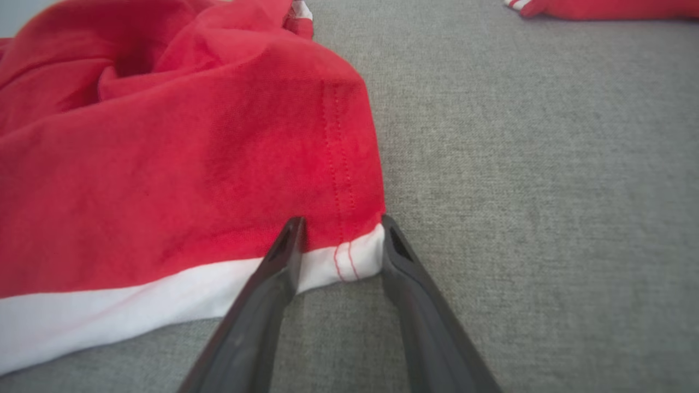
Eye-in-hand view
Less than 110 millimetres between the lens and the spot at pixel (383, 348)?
yes

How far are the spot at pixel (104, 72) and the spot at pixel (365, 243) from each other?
118 millimetres

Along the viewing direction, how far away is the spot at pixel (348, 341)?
81 millimetres

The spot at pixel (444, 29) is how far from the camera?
154 millimetres

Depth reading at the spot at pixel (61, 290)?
96 millimetres

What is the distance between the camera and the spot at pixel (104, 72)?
98 millimetres

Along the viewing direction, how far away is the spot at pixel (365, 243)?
94 millimetres

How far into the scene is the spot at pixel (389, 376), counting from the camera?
75 millimetres

